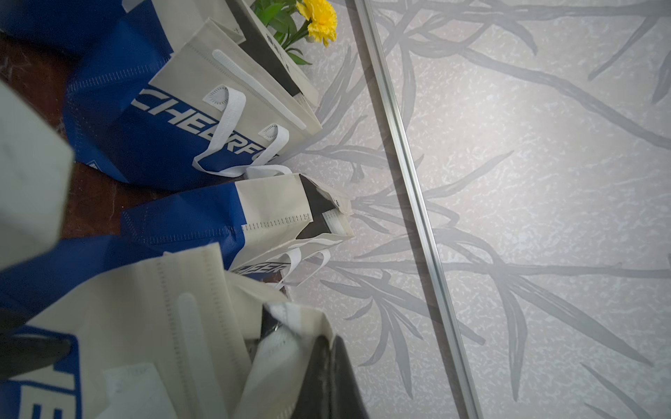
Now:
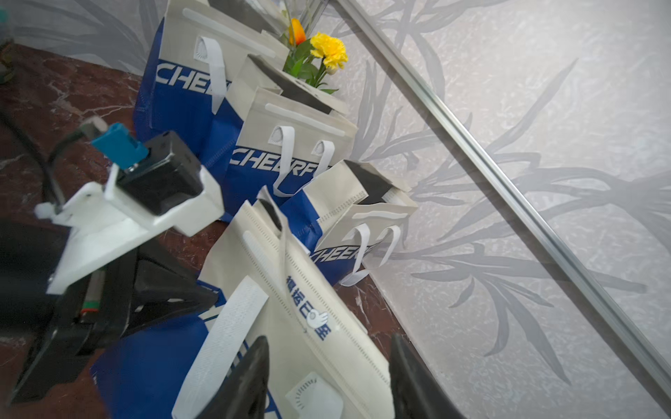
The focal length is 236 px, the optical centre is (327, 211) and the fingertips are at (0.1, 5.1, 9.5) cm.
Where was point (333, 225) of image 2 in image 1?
[262, 240]
